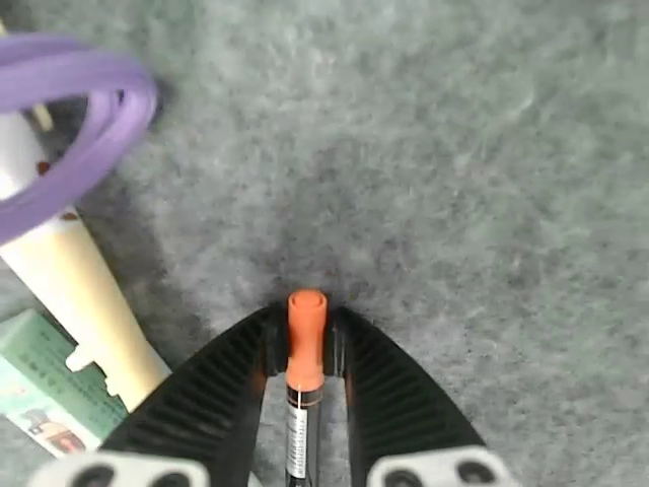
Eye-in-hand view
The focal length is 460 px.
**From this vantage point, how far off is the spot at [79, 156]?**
That's 10.4 centimetres.

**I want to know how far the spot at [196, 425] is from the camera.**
I'd estimate 8.8 centimetres.

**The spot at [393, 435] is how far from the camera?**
8.6 centimetres.

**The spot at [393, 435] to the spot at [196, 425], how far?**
I'd say 3.8 centimetres.

